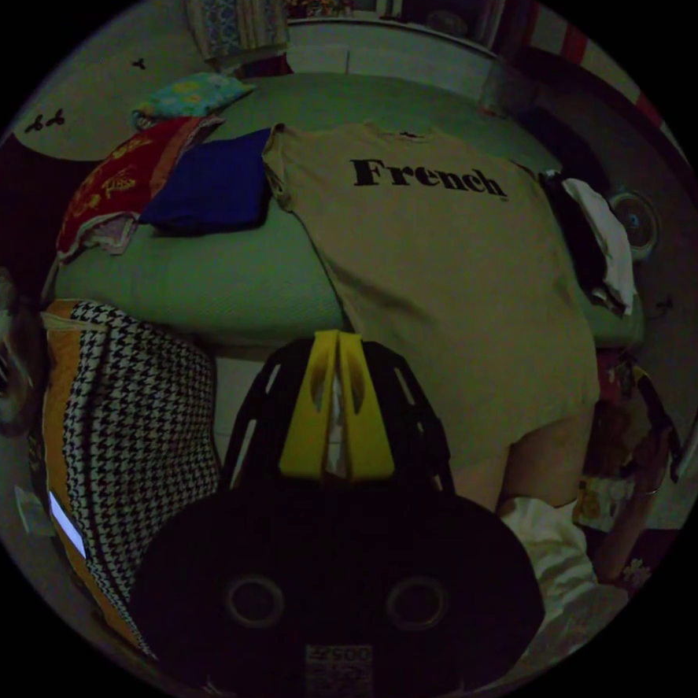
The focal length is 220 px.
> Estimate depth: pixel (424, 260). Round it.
0.40m
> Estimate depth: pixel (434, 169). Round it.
0.47m
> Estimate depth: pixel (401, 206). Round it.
0.43m
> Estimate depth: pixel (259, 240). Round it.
0.41m
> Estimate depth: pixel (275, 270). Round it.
0.40m
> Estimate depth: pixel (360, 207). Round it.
0.42m
